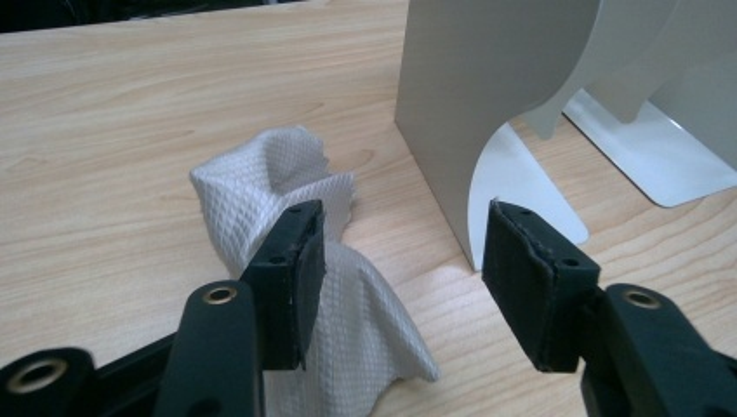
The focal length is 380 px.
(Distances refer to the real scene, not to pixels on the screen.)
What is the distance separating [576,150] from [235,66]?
284 mm

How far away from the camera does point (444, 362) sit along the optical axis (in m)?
0.185

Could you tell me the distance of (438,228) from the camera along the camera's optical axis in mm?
232

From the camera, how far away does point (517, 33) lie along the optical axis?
0.444 feet

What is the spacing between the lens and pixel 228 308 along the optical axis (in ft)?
0.209

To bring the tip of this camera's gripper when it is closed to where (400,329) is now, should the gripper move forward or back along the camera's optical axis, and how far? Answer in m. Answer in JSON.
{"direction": "forward", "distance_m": 0.046}

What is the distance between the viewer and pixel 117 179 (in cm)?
23.8

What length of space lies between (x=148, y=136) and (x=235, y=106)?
0.064 m

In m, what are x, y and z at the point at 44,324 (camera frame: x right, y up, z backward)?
(-0.158, -0.056, -0.182)

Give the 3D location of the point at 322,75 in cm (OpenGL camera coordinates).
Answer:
(-4.0, 11.4, -32.1)

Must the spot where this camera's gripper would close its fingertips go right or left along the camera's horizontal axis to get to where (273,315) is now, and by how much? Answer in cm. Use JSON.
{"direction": "left", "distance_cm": 2.8}

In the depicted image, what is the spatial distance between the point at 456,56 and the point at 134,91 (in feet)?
0.826

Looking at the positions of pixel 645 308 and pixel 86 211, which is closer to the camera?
pixel 645 308

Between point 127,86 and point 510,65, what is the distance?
292 mm

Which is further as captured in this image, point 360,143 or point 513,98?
point 360,143

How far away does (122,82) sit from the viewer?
0.979ft

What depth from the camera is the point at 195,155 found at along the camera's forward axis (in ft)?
0.837

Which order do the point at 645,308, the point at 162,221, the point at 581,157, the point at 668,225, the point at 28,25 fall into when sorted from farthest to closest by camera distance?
the point at 28,25 > the point at 581,157 > the point at 668,225 > the point at 162,221 > the point at 645,308

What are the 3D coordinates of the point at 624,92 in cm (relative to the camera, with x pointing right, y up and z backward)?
(18.7, 8.5, -27.3)

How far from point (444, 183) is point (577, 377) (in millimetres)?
122

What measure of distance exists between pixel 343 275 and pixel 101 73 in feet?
0.964

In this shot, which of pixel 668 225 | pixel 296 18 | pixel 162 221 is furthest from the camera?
pixel 296 18

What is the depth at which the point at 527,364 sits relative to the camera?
0.187m

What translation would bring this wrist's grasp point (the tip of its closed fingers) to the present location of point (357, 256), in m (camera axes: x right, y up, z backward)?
(-0.015, -0.012, -0.046)

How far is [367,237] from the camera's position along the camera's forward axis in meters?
0.225

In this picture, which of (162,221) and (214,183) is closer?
(214,183)

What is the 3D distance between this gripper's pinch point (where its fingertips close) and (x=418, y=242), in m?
0.114
